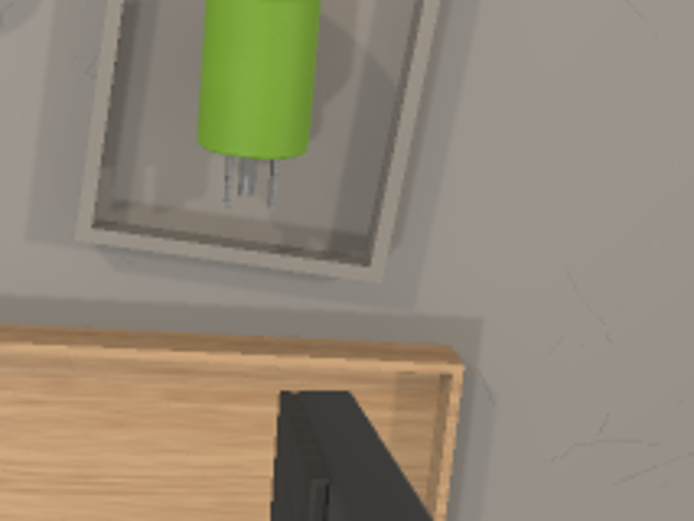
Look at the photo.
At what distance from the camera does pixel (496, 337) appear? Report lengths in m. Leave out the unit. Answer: 0.355
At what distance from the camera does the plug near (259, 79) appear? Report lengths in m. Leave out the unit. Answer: 0.276
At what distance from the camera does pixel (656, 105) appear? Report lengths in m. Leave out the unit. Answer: 0.339
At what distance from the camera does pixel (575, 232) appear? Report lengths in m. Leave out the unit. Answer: 0.348
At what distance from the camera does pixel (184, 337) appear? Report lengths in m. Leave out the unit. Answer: 0.332
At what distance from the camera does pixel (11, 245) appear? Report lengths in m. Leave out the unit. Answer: 0.316
